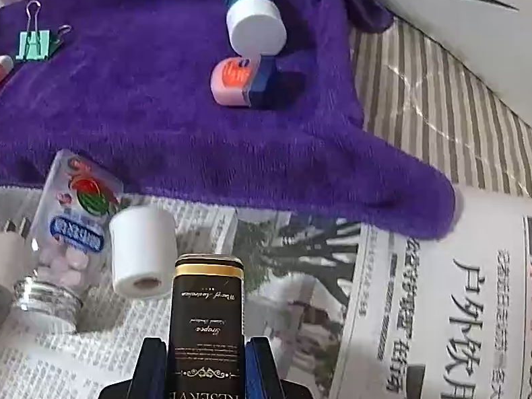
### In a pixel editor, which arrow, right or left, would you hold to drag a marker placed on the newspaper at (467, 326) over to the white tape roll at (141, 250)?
Left

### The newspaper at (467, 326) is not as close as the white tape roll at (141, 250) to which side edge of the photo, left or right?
Left

